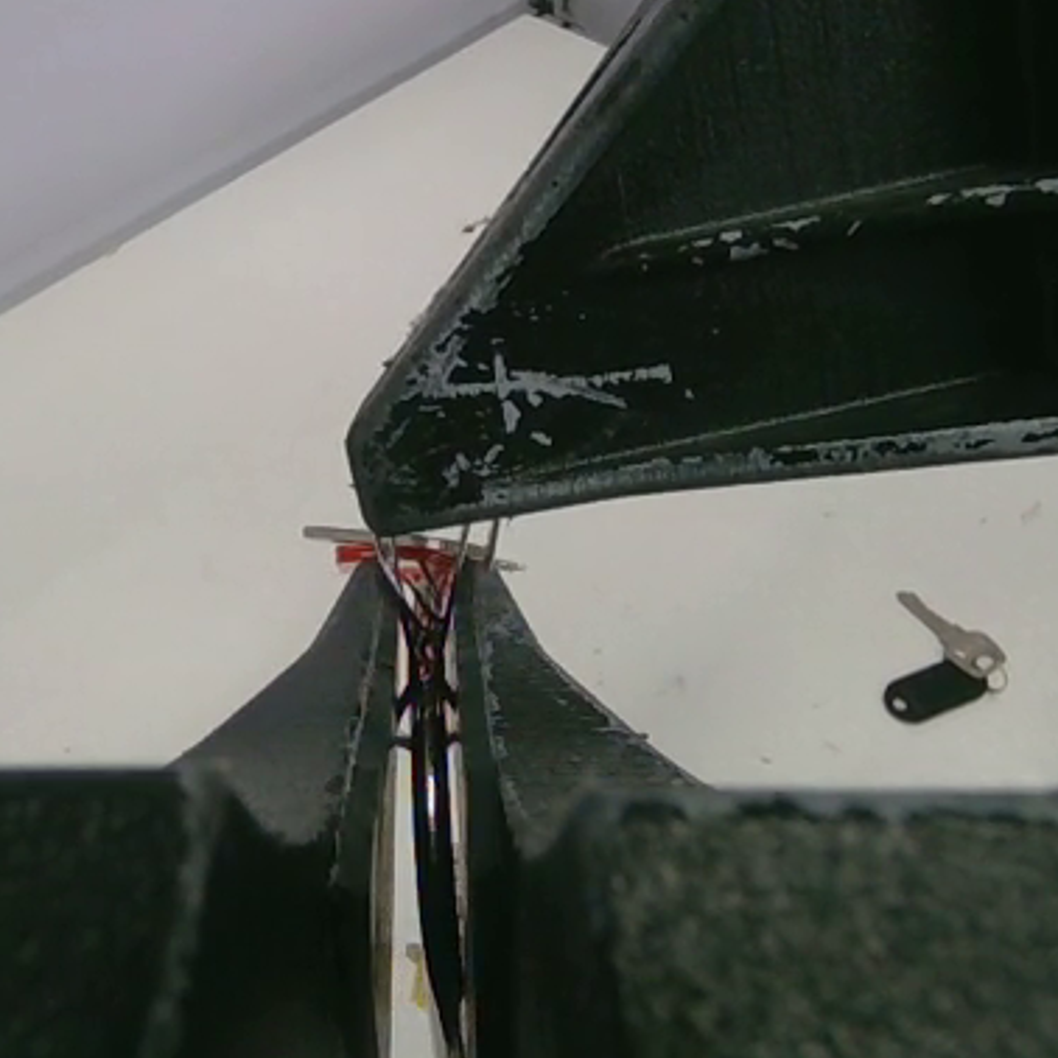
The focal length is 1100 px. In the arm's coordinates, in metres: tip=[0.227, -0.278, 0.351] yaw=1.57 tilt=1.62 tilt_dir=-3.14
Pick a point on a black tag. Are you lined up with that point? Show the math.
Black tag: at (939, 689)
Where the gripper would land if lowered vertically: (441, 583)
Offset right in the picture ≈ 0.203 m
Offset up in the picture ≈ 0.165 m (measured in the arm's xy plane; from this camera angle, the point appears below the landing spot)
Picture right, in the arm's axes = (cos(yaw), sin(yaw)) = (cos(1.57), sin(1.57)) = (0.001, 1.000)
Picture up, in the arm's axes = (-sin(yaw), cos(yaw)) = (-1.000, 0.001)
Move = offset right × picture right + offset up × picture up = 0.203 × (0.001, 1.000) + 0.165 × (-1.000, 0.001) = (-0.165, 0.203) m
Target = tip + move = (0.227, -0.278) + (-0.165, 0.203) = (0.062, -0.075) m
Distance to move = √((-0.165)² + 0.203²) = 0.262 m
Lined up (within 0.02 m)? 0.262 ≥ 0.02, so no
